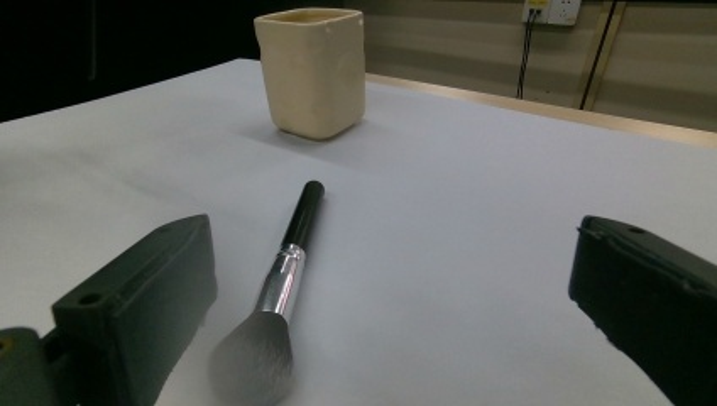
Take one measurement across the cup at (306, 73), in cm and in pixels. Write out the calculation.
Real size ≈ 9.6 cm
Opposite edges: (265, 76), (364, 71)
Size in pixels = √((364 − 265)² + (76 − 71)²) = 99 px
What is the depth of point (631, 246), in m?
0.075
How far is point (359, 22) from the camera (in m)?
0.333
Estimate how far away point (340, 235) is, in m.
0.244
